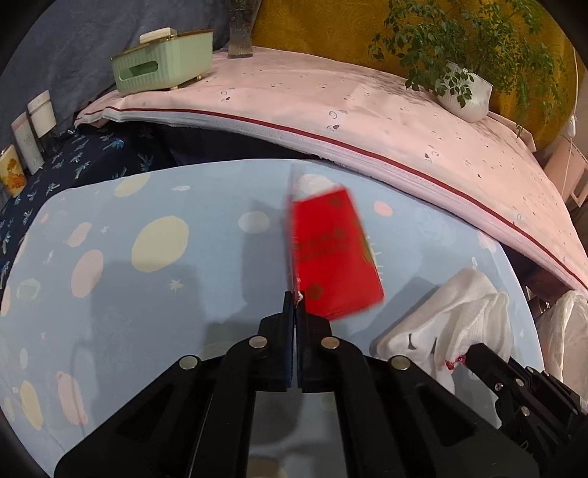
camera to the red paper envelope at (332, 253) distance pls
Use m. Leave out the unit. 0.135
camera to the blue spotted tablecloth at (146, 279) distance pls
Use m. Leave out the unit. 0.137
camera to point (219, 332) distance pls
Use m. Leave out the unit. 0.122
